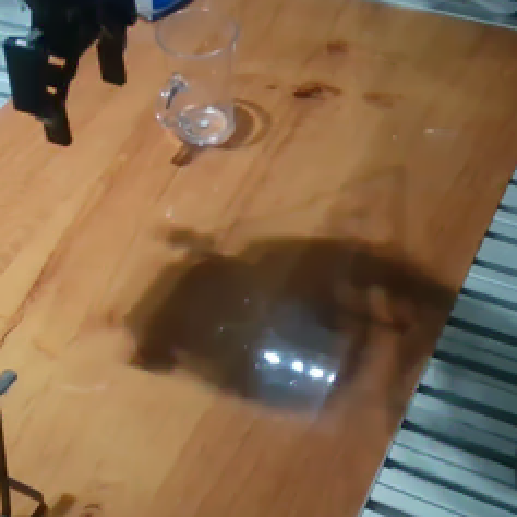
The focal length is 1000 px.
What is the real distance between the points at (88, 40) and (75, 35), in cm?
3.1
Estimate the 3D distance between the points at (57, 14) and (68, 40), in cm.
2.5
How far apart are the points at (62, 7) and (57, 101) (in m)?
0.074
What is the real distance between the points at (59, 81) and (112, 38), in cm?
7.4
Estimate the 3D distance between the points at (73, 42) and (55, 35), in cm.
1.8
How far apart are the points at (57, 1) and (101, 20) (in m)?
0.062
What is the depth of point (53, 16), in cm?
73.6
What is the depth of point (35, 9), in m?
0.733
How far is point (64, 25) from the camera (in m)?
0.750
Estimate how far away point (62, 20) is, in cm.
74.6
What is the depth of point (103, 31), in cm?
80.9
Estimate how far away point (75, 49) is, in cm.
76.2
